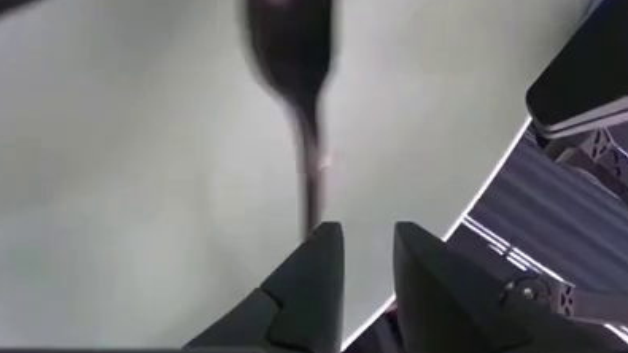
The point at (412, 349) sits 9.2 centimetres from the camera.
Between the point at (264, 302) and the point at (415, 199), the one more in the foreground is the point at (264, 302).
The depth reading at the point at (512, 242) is 184.7 centimetres.
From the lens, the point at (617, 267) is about 176.4 centimetres away.
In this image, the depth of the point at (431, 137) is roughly 16.2 centimetres.
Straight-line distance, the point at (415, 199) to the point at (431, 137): 2.0 centimetres.
